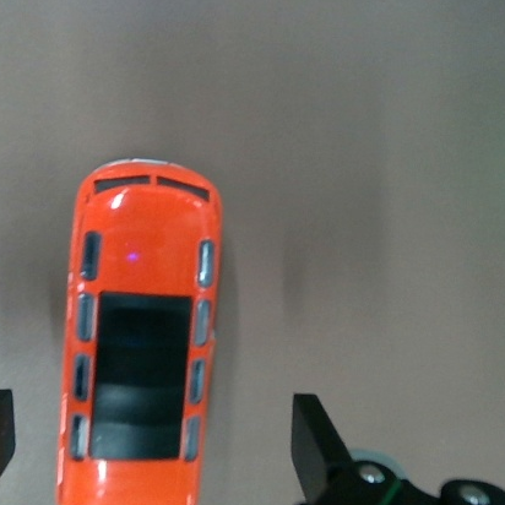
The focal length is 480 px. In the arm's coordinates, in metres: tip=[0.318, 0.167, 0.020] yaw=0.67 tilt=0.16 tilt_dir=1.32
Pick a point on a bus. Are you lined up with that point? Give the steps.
Bus: pixel (141, 356)
Going straight down, the gripper lands at: (156, 402)
Offset right in the image ≈ -0.006 m
Offset up in the image ≈ 0.017 m
Image right, in the arm's axes = (cos(yaw), sin(yaw)) = (cos(0.67), sin(0.67)) = (0.784, 0.621)
Image up, in the arm's axes = (-sin(yaw), cos(yaw)) = (-0.621, 0.784)
Move = offset right * image right + offset up * image up = -0.006 * (0.784, 0.621) + 0.017 * (-0.621, 0.784) = (-0.015, 0.010) m
Goal = tip + move = (0.318, 0.167) + (-0.015, 0.010) = (0.303, 0.177) m
Distance to move = sqrt((-0.015)^2 + 0.010^2) = 0.018 m
Lined up (within 0.02 m)? 0.018 < 0.02, so yes
